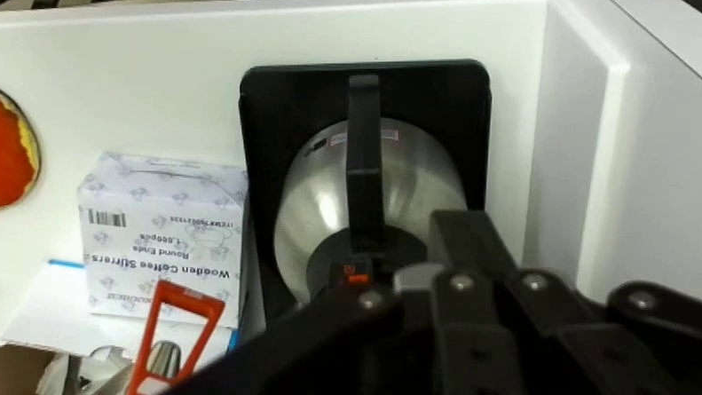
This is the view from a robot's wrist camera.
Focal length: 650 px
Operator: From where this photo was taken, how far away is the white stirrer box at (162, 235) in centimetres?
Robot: 58.4cm.
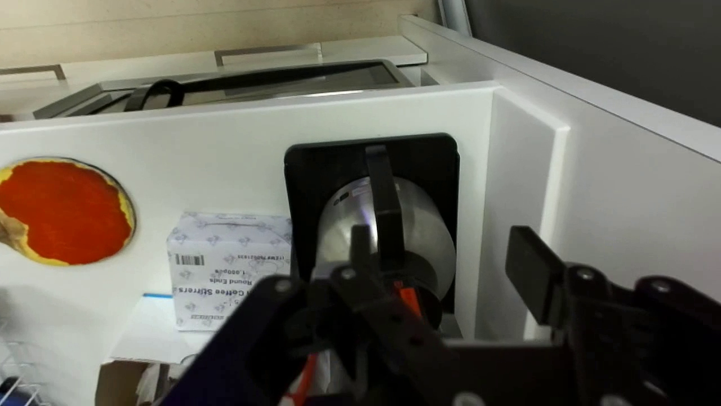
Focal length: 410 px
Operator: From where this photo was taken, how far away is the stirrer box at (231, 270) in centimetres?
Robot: 51.2cm.
